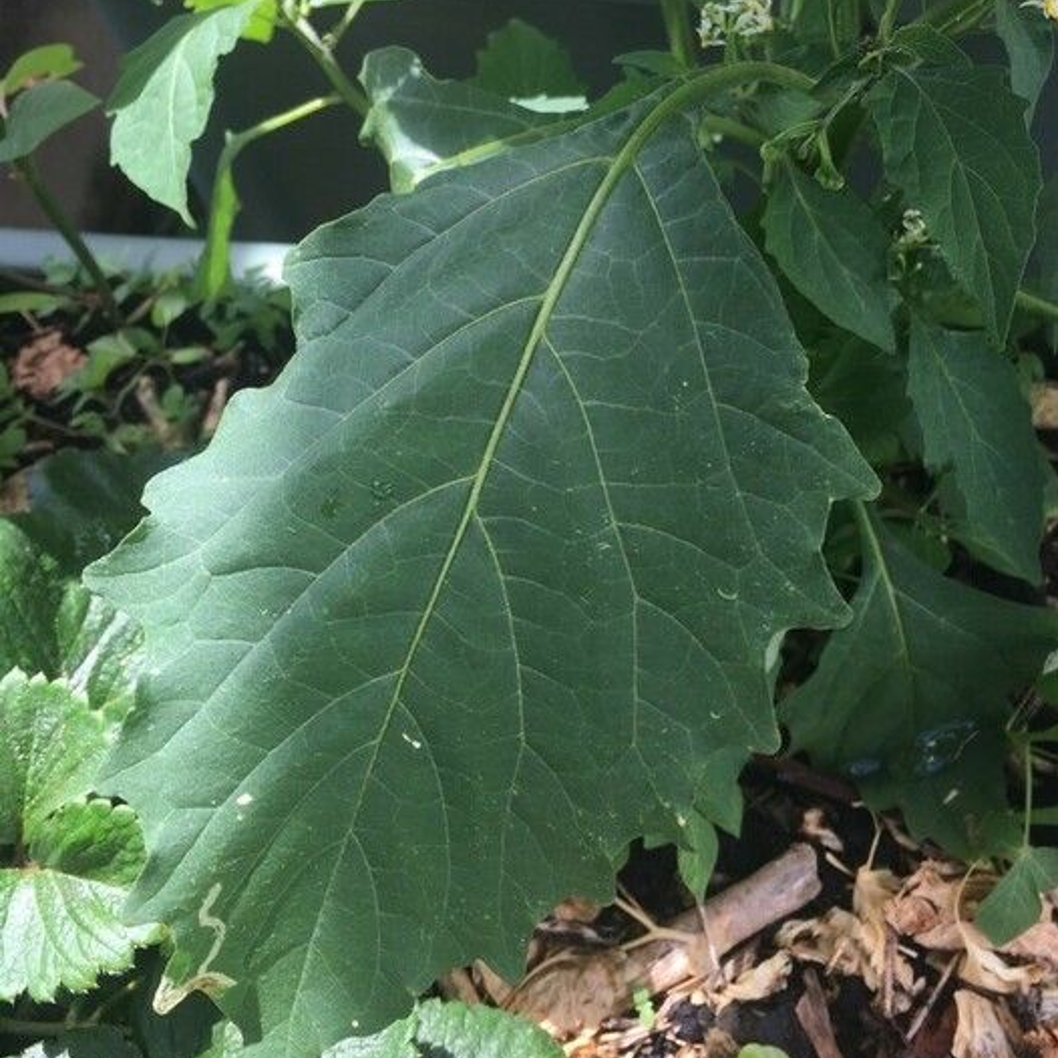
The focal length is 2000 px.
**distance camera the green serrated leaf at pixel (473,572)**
13.3 inches.

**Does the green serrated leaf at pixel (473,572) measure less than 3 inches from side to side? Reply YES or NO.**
NO.

